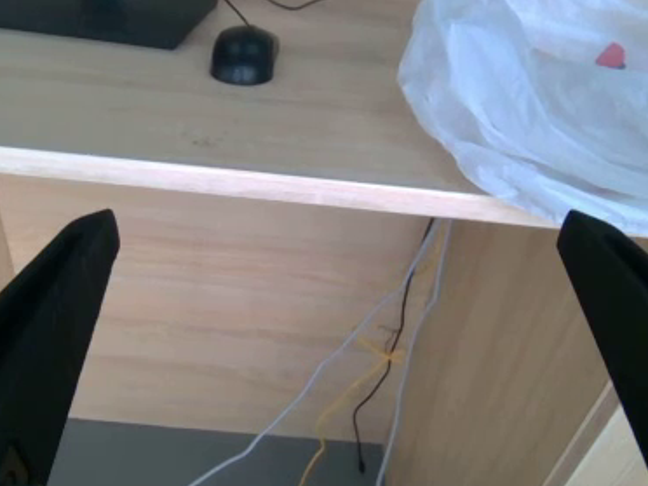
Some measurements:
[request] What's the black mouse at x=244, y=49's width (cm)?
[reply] About 4.7 centimeters, judging by the image.
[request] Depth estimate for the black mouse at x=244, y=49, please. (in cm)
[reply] Its depth is about 42.1 centimeters.
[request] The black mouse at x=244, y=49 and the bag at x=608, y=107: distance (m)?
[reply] ~0.261 meters
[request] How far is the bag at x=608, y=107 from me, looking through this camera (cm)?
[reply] Looks like 25.1 centimeters.
